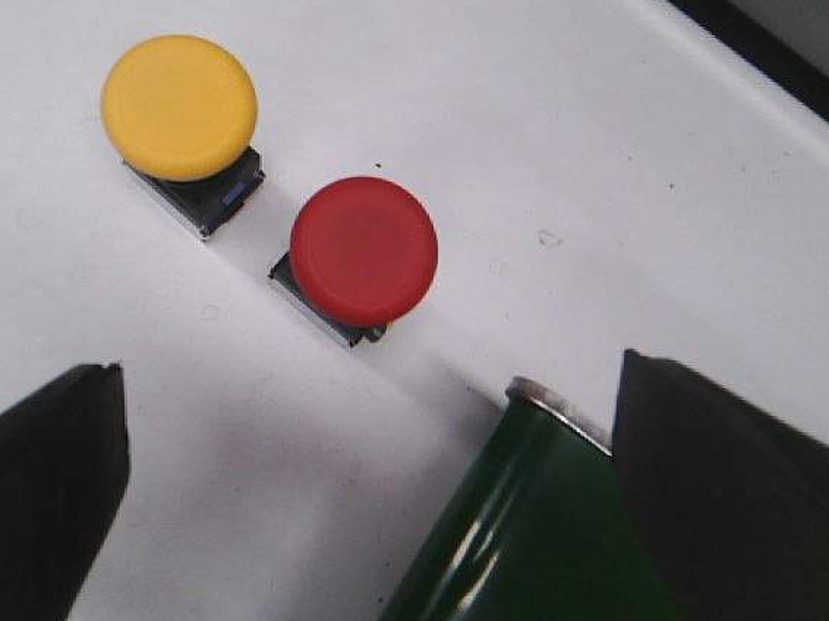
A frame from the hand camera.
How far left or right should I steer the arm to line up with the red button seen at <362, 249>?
0.1 centimetres left
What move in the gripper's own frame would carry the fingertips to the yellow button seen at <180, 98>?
4.7 centimetres left; 4.2 centimetres up; 8.8 centimetres forward
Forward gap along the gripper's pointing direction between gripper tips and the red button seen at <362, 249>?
about 7.4 centimetres
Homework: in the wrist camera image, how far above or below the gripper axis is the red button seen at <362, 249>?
0.6 centimetres up
